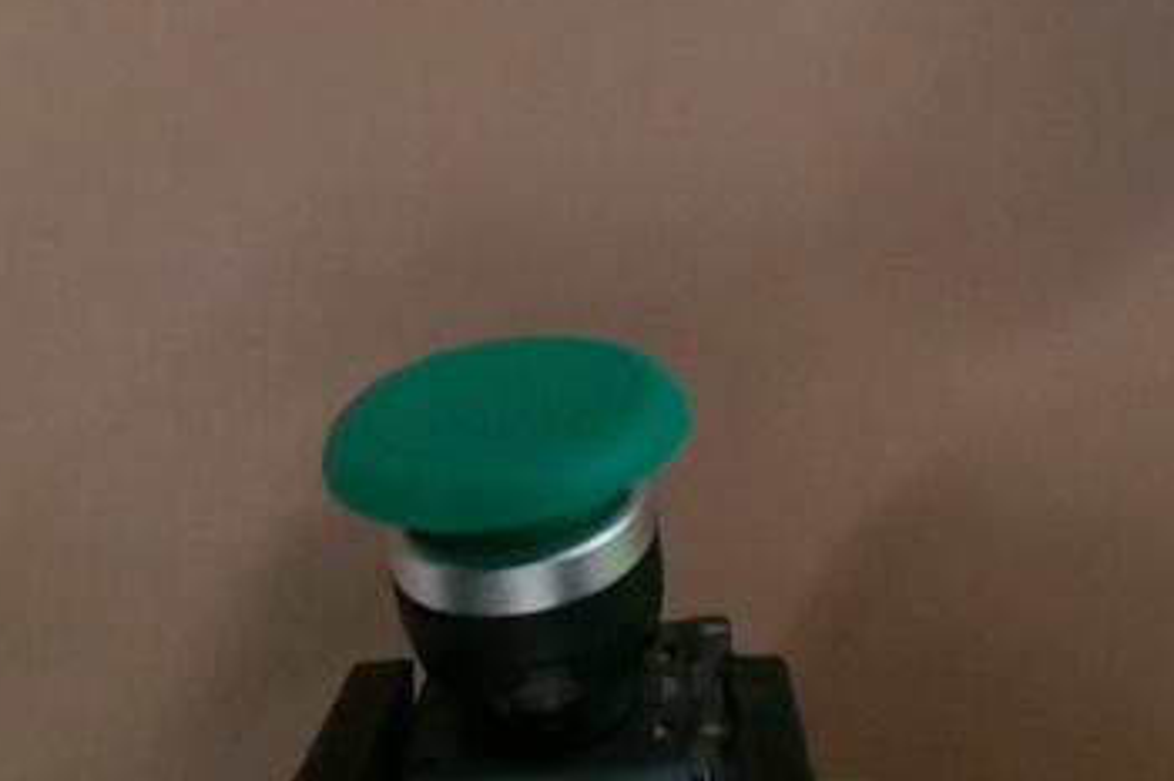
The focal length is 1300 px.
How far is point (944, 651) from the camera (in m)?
0.30
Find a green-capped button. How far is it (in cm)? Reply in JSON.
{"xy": [504, 434], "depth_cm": 13.8}
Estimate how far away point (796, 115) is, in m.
0.28
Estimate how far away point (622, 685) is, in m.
0.14
